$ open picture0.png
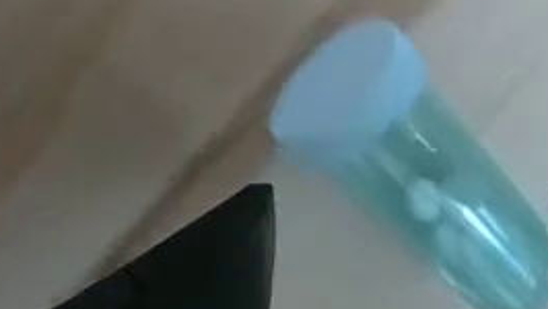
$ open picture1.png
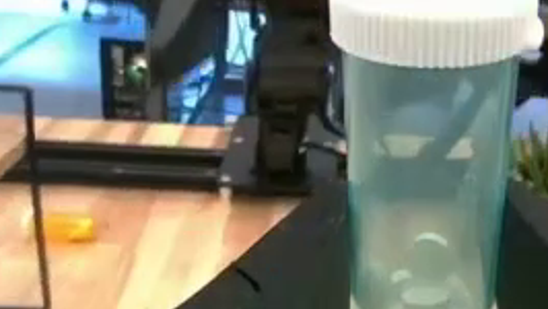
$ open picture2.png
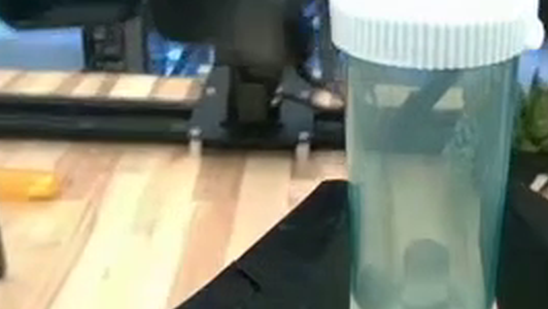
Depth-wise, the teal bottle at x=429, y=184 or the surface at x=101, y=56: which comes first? the teal bottle at x=429, y=184
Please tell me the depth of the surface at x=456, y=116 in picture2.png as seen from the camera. 8.4 centimetres
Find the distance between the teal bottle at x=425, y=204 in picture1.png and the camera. 9.1 centimetres
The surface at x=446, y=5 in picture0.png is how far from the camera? 12.4 centimetres
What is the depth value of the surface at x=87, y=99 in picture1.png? 321.4 centimetres
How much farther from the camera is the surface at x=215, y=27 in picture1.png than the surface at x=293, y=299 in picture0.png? 5.5 centimetres
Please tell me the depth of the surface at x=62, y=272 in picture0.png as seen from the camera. 12.2 centimetres
